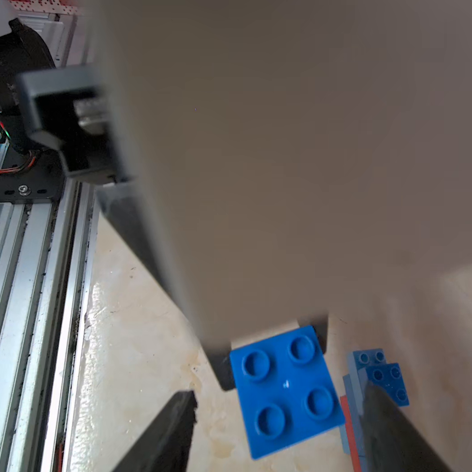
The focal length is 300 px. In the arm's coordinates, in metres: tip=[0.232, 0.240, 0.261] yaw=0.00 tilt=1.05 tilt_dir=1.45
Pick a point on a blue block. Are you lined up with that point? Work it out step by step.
Blue block: at (288, 398)
Going straight down, the gripper lands at: (272, 415)
Offset right in the image ~ 0.005 m
Offset up in the image ~ 0.005 m
Image right, in the arm's axes = (cos(yaw), sin(yaw)) = (cos(0.00), sin(0.00)) = (1.000, 0.000)
Image up, in the arm's axes = (-sin(yaw), cos(yaw)) = (0.000, 1.000)
Move = offset right * image right + offset up * image up = 0.005 * (1.000, 0.000) + 0.005 * (0.000, 1.000) = (0.005, 0.005) m
New position = tip + move = (0.232, 0.240) + (0.005, 0.005) = (0.237, 0.245) m
Distance to move = sqrt(0.005**2 + 0.005**2) = 0.007 m
Lined up (within 0.02 m)? 0.007 < 0.02, so yes
